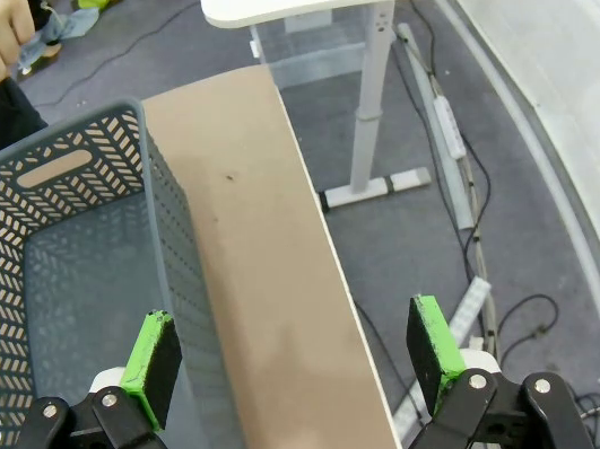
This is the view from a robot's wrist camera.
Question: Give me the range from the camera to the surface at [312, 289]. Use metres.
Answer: 0.349 m

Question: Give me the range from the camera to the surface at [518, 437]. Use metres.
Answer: 0.083 m

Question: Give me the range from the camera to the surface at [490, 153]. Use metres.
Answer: 1.392 m

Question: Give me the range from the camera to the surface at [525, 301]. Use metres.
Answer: 1.181 m

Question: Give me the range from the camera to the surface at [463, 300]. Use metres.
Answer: 1.177 m

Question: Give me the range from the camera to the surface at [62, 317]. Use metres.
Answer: 0.351 m

